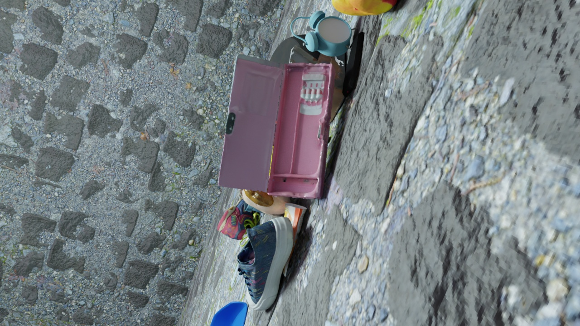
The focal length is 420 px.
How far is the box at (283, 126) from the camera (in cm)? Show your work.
Endpoints: (286, 63), (272, 195)
Real size ≈ 22.3 cm
Size in the image = √((286 - 272)² + (195 - 63)²) = 133 px
Distance = focal length × real size / size in the image = 420 × 22.3 / 133 = 70.4 cm
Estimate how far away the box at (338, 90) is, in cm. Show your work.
Endpoints: (293, 46), (338, 109)
Real size ≈ 15.1 cm
Size in the image = √((338 - 293)² + (109 - 46)²) = 77 px
Distance = focal length × real size / size in the image = 420 × 15.1 / 77 = 82.4 cm
